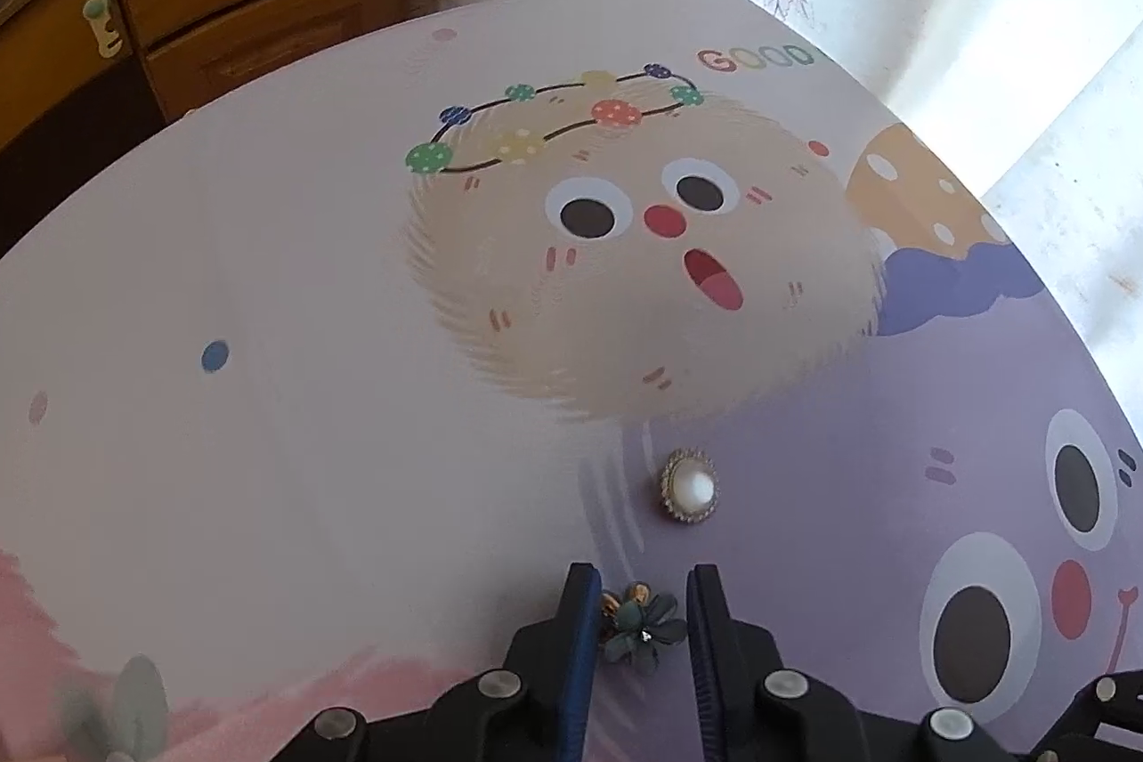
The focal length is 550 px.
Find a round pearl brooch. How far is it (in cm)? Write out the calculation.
Location: (691, 486)
Opposite edges: (687, 449), (687, 523)
Apparent size = 523 - 449 = 74 px
True size ~ 1.9 cm
Depth = focal length * true size / apparent size = 550 * 1.9 / 74 = 14.1 cm
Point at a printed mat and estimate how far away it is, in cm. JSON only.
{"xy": [303, 368], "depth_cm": 13.3}
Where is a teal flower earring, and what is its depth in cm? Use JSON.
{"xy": [644, 627], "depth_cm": 13.0}
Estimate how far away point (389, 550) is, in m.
0.124
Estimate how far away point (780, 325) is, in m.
0.175
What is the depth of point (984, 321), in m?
0.206
